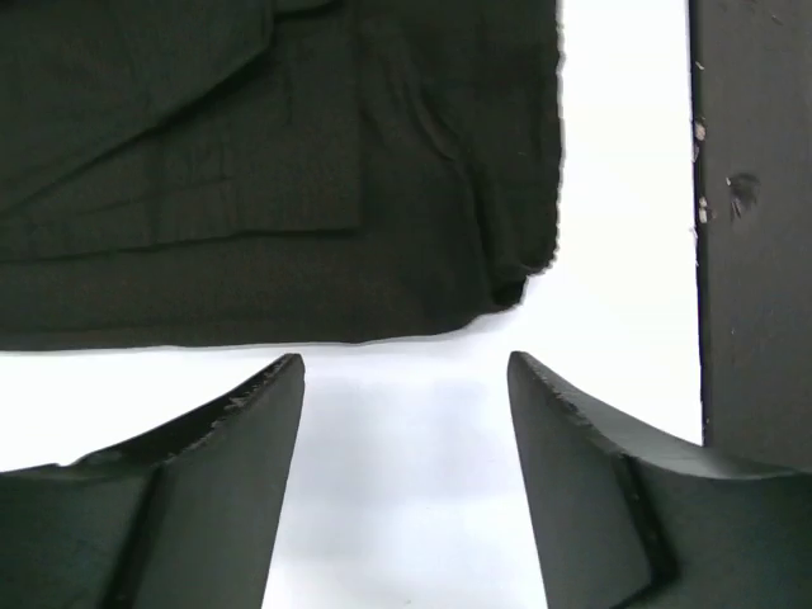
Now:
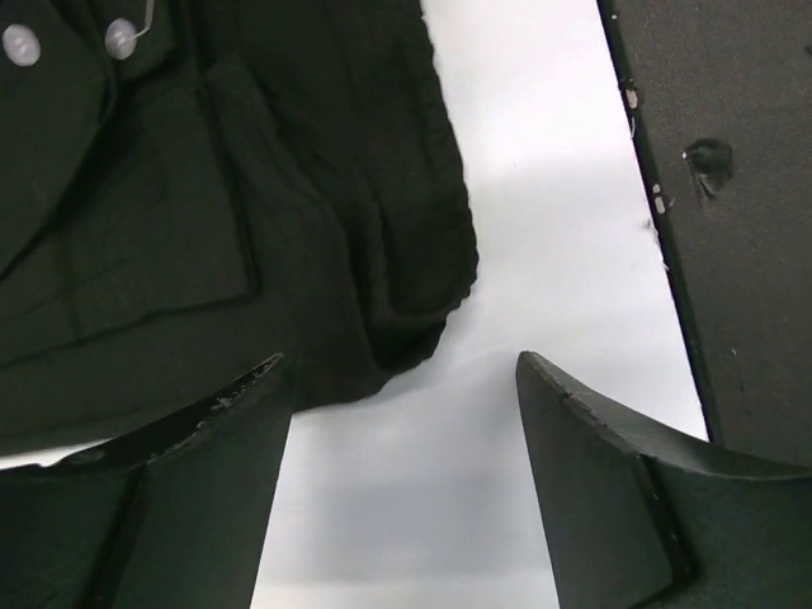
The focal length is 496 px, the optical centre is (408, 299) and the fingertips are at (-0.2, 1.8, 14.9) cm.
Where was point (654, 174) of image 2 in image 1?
[703, 191]
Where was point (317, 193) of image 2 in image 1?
[453, 153]
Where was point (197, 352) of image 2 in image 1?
[285, 273]
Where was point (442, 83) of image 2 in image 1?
[559, 85]
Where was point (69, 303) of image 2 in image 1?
[153, 208]
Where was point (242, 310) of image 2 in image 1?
[342, 242]
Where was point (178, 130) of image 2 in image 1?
[319, 69]
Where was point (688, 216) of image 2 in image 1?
[721, 228]
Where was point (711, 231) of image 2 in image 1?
[734, 241]
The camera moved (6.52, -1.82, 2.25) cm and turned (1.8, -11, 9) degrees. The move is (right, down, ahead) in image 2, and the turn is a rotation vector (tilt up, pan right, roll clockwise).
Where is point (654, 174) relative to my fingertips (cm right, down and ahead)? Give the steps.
Same point in image 1: (703, 191)
Lens distortion: small
Corrected for the turn = (703, 191) rotated by (-1.8, 11, -9) degrees = (823, 134)
Shift in x = 823 − 654 = 169 px
Pixels from centre = 823 − 408 = 415 px
Depth = (focal length × move right − pixels from centre × move ahead) / shift = (496 × 6.52 − 415 × 2.25) / 169 = (3233.92 − 933.75) / 169 = 2300.17 / 169 = 13.6 cm
Right of the camera = (x − centre x) × depth / focal length = (654 − 408) × 13.6 / 496 = 6.7 cm
Down from the camera = (y − centre y) × depth / focal length = (174 − 299) × 13.6 / 496 = -3.4 cm
Offset = (right, down, depth) − fingertips = (6.7, -3.4, 13.6) − (-0.2, 1.8, 14.9) = (6.9, -5.2, -1.3) cm
Would closing now pinch that exact spot? no
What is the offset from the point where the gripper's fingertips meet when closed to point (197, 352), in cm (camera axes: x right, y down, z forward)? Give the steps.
Same point in image 1: (285, 273)
Lens distortion: small
Corrected for the turn = (285, 273) rotated by (-1.8, 11, -9) degrees = (381, 301)
Shift in x = 381 − 197 = 184 px
Pixels from centre = 381 − 408 = -27 px
Depth = (focal length × move right − pixels from centre × move ahead) / shift = (496 × 6.52 − (-27) × 2.25) / 184 = (3233.92 − (-60.75)) / 184 = 3294.67 / 184 = 17.9 cm
Right of the camera = (x − centre x) × depth / focal length = (197 − 408) × 17.9 / 496 = -7.6 cm
Down from the camera = (y − centre y) × depth / focal length = (352 − 299) × 17.9 / 496 = 1.9 cm
Offset = (right, down, depth) − fingertips = (-7.6, 1.9, 17.9) − (-0.2, 1.8, 14.9) = (-7.4, 0.1, 3.0) cm
Would closing now pinch that exact spot? no
